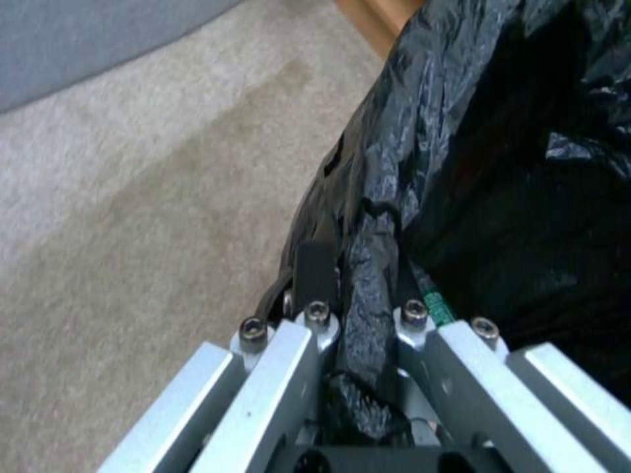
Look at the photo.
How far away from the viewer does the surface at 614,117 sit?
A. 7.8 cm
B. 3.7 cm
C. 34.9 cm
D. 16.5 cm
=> D.
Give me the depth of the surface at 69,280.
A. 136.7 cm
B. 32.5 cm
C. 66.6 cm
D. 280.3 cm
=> B.
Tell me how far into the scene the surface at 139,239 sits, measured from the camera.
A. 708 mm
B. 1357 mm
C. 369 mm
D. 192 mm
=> C.
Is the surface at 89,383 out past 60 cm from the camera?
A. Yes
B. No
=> B.
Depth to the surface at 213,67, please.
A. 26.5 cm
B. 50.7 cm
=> B.
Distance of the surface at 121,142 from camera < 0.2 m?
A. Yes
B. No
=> B.
